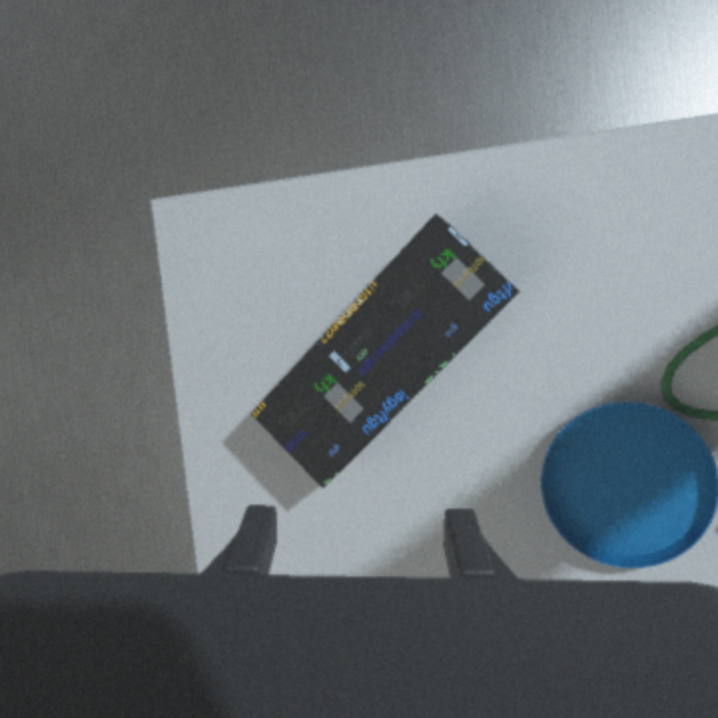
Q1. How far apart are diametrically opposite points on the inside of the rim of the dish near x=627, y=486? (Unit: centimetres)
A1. 10.6

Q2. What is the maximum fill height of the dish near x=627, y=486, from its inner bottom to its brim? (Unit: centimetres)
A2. 1.4

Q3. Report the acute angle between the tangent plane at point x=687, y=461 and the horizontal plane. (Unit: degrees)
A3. 0

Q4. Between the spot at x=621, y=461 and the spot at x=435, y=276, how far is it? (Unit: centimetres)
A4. 17.6

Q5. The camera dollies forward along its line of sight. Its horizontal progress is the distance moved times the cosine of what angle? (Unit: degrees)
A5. 75

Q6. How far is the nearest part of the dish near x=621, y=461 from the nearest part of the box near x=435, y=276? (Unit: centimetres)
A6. 8.2

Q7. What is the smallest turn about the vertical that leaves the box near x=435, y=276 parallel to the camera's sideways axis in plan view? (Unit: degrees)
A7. 46

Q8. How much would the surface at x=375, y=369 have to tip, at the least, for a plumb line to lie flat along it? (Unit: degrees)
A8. 90

